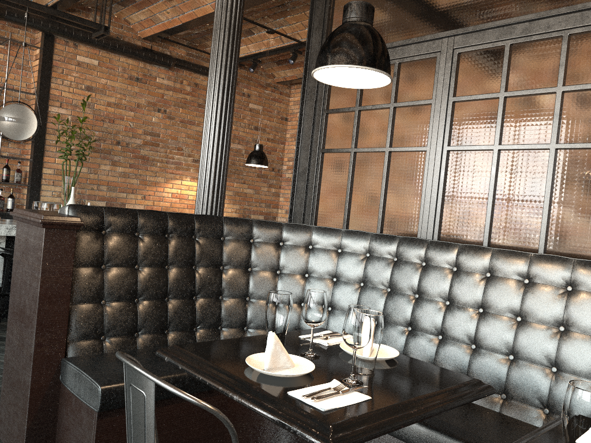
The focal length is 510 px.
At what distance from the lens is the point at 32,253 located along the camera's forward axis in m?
2.37

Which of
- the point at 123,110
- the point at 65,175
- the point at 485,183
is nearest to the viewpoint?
the point at 485,183

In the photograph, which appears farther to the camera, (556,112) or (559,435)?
(556,112)

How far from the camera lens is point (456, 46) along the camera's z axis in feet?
10.3

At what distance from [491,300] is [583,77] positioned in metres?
1.27

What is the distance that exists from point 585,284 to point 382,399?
1.17 meters

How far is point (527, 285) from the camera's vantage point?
232 cm

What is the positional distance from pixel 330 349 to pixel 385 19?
252 cm

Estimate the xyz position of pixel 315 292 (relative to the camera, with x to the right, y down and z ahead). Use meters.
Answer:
(0.07, 0.26, 1.85)

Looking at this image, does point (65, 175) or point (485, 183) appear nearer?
point (485, 183)

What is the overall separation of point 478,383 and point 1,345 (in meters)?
3.69

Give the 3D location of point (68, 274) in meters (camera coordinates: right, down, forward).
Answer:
(-1.05, 0.24, 2.36)

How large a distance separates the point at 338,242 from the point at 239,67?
612 centimetres

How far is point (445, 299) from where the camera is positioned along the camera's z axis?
2576 millimetres

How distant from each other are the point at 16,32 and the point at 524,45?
6.24 m

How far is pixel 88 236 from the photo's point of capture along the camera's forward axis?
8.25 ft

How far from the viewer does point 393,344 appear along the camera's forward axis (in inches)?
106

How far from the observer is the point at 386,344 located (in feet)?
8.94

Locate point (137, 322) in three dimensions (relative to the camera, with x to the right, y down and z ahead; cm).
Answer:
(-81, 52, 264)

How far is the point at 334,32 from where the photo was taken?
178 cm

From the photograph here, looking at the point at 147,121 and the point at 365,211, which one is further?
the point at 147,121

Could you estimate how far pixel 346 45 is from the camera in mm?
1718

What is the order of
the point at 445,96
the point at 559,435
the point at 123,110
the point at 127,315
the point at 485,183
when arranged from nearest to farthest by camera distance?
the point at 559,435, the point at 127,315, the point at 485,183, the point at 445,96, the point at 123,110
